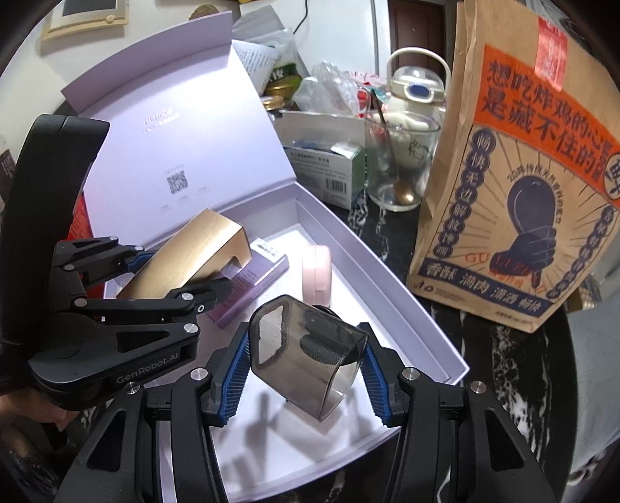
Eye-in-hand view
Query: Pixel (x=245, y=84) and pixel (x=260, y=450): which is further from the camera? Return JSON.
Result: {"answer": "pixel (x=245, y=84)"}
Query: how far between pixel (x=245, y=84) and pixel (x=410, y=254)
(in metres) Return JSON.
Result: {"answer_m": 0.259}
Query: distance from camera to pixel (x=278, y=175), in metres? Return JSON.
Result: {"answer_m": 0.223}
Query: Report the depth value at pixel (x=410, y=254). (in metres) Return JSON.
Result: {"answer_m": 0.228}
